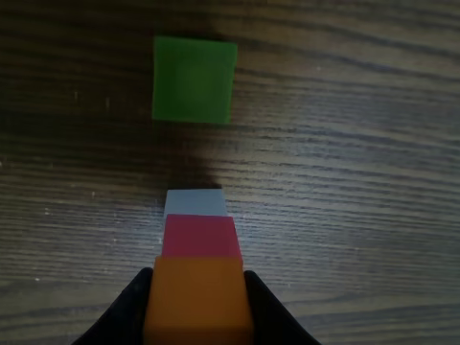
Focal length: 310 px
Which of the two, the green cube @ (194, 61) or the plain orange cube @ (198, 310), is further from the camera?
the green cube
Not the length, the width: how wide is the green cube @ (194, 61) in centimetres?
approximately 2.5 centimeters
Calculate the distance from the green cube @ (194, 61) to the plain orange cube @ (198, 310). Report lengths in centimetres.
approximately 7.2 centimeters
